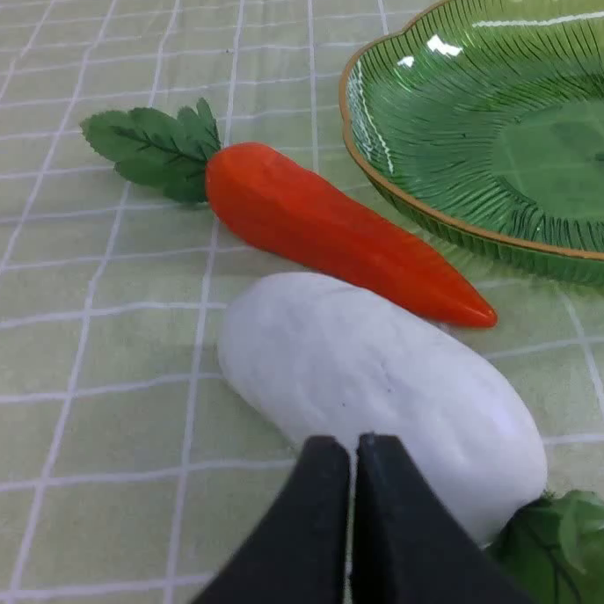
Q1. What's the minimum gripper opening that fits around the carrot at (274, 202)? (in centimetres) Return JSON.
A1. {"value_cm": 3.9}

